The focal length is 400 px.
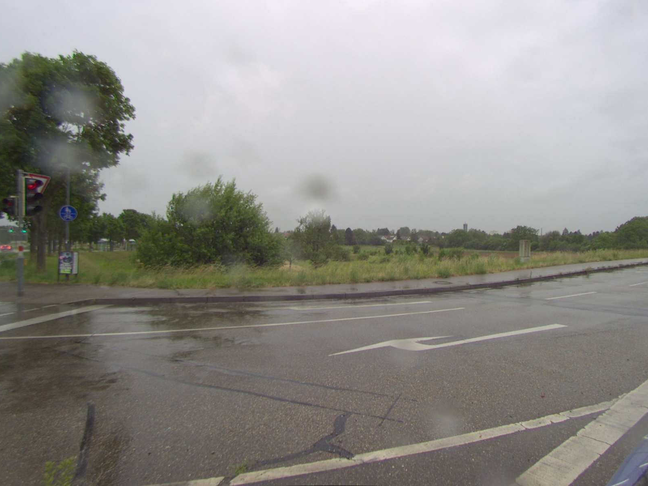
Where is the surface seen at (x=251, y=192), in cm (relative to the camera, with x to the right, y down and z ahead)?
(-434, -293, 2424)

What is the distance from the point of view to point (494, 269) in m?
18.3

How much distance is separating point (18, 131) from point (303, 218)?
116 ft

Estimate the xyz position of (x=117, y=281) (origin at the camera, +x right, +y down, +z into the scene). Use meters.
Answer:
(-7.63, 1.36, 15.08)

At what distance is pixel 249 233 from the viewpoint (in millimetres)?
22603

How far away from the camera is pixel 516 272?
17.8m

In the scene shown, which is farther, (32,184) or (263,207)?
(263,207)

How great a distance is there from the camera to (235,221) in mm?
23294

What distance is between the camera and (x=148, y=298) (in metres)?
11.2

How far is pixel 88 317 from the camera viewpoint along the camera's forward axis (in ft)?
28.7

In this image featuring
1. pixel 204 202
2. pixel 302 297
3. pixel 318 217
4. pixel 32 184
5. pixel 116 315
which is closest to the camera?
pixel 116 315

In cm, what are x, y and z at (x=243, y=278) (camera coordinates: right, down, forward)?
(-279, 119, 1396)

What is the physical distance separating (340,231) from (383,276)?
34549mm

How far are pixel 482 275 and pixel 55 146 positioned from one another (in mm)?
18328

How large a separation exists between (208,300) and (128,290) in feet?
10.1

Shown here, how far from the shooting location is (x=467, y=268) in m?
18.1

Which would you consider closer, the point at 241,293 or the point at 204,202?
the point at 241,293

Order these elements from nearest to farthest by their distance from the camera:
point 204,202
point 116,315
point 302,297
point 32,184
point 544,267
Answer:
point 116,315 → point 302,297 → point 32,184 → point 544,267 → point 204,202

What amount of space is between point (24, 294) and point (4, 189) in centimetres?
954

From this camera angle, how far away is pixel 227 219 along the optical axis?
833 inches

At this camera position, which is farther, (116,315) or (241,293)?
(241,293)

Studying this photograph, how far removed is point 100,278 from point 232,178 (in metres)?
10.9

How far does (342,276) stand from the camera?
15.0 m
